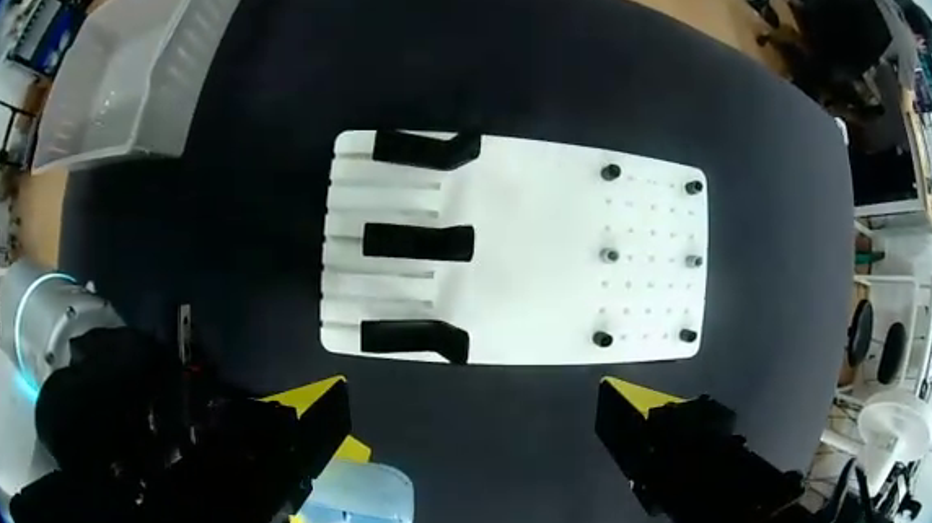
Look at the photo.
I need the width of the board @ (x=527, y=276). around 15.9 centimetres
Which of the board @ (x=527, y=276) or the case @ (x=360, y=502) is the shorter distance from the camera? the case
